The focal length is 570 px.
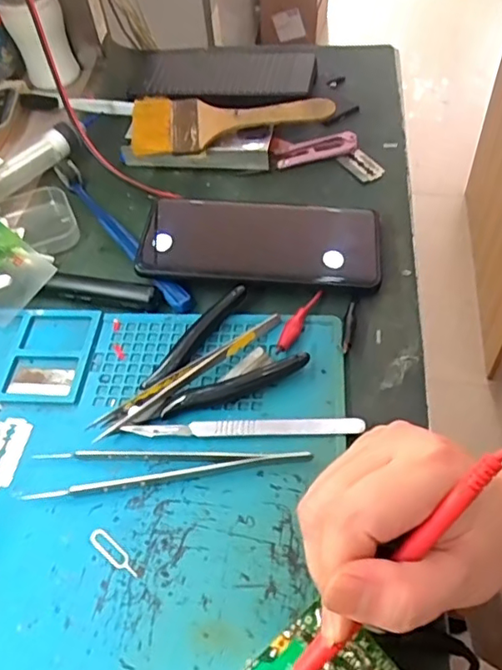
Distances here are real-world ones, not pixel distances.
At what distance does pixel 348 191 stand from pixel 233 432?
219mm

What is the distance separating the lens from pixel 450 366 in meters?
1.204

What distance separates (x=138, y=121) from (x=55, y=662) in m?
0.371

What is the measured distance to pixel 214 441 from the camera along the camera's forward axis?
0.324m

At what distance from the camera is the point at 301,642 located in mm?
247

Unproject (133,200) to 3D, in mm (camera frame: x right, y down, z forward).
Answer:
(-95, -108, 459)

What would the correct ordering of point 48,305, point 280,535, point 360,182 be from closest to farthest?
point 280,535 → point 48,305 → point 360,182

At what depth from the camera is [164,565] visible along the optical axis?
0.292 meters

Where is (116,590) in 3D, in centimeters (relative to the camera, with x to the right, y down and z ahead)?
(-6.5, 12.4, 28.7)

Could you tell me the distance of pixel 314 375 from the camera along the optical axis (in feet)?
1.141

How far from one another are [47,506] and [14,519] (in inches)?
0.68

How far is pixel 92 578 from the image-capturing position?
29.1cm

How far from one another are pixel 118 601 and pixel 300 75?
460 mm

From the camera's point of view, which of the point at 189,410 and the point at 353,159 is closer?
the point at 189,410

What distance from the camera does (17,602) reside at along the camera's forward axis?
0.944 ft

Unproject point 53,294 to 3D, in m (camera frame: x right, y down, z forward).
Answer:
(-0.135, -0.028, 0.396)

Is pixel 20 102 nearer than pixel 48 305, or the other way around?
pixel 48 305

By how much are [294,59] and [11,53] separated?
0.890 ft

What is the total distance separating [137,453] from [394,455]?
0.148 metres

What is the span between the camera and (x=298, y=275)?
376 millimetres

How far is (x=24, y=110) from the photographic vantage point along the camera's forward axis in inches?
21.43

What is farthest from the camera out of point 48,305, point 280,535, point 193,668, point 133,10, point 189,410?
point 133,10

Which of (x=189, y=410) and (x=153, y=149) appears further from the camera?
(x=153, y=149)
